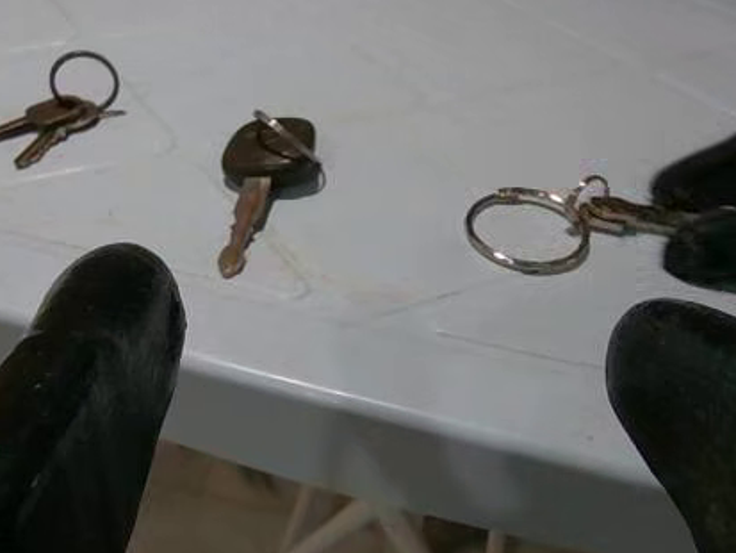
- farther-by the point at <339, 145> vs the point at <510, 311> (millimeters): 65
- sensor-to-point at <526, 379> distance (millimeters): 201
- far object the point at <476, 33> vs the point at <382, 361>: point at <476, 33>
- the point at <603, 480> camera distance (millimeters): 181
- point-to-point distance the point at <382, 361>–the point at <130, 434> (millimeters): 125
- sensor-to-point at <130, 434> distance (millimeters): 81
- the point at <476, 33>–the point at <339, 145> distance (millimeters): 140
